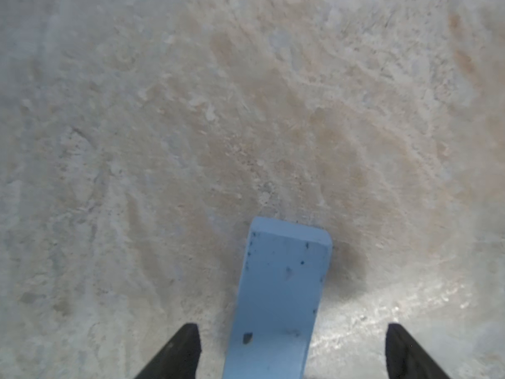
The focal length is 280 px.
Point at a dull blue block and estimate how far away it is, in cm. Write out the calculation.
Pixel: (289, 250)
Edges: (236, 305), (314, 321)
Span in the image = √((314 - 236)² + (321 - 305)²) = 80 px
Real span ≈ 2.7 cm
Depth = focal length · real span / span in the image = 280 · 2.7 / 80 = 9.4 cm
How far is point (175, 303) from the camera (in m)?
0.109
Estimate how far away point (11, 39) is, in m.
0.093
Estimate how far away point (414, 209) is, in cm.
10.6
